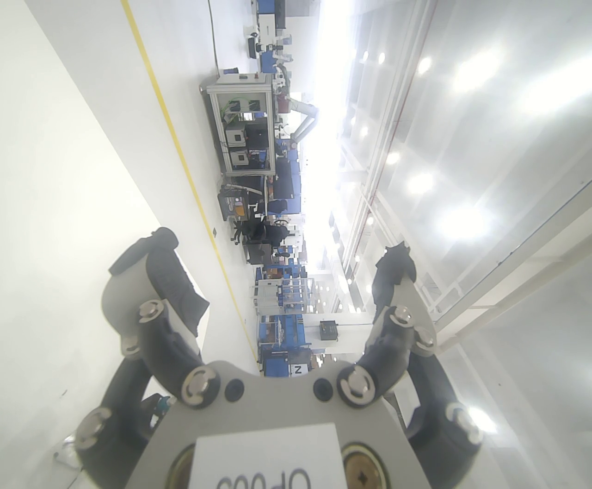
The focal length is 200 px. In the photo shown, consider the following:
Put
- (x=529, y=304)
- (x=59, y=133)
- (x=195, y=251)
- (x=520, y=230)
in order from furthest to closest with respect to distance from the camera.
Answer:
(x=529, y=304) → (x=520, y=230) → (x=195, y=251) → (x=59, y=133)

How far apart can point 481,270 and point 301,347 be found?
4.560 meters

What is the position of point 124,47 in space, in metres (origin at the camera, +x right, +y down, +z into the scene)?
(-1.099, -1.339, 1.410)

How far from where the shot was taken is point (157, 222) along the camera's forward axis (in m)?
0.559

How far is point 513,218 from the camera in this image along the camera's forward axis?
289.2 cm

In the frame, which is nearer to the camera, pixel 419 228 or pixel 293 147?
pixel 293 147

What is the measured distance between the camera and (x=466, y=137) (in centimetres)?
327.1

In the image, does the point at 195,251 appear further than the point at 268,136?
No

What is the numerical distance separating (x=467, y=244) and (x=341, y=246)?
131.57 inches

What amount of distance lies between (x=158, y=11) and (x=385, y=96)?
4.597m

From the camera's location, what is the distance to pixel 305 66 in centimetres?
468.7

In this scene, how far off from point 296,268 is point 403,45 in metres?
5.412

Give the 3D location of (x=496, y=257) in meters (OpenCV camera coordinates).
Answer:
(3.296, 0.220, 3.209)

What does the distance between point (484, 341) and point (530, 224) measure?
2622 millimetres

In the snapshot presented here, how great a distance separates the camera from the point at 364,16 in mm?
4395

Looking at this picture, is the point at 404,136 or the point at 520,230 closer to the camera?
the point at 520,230

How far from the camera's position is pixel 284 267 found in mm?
6221

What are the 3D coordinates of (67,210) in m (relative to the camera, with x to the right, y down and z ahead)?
(-0.343, -0.051, 0.325)

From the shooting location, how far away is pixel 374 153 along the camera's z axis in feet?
16.841

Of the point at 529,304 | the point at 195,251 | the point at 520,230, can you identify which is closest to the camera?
the point at 195,251

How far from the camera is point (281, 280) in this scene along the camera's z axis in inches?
244.03

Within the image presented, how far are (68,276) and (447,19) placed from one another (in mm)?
5481

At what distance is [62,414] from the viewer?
1.011 ft
